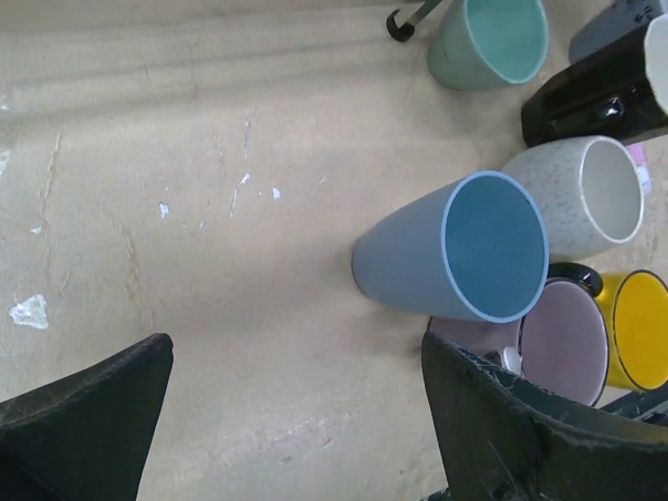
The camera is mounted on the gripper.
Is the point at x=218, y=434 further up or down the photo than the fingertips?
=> Down.
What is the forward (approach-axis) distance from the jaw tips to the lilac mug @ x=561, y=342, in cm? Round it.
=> 8 centimeters.
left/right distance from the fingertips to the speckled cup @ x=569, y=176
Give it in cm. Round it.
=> Right: 18 centimeters.
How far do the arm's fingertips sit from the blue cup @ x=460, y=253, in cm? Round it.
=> 17 centimeters.
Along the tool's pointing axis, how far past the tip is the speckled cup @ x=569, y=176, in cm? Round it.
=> 16 centimeters.
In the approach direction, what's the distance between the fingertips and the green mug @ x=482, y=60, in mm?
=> 222 millimeters.
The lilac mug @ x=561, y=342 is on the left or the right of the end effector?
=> Right.
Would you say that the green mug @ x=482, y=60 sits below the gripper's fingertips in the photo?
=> No.
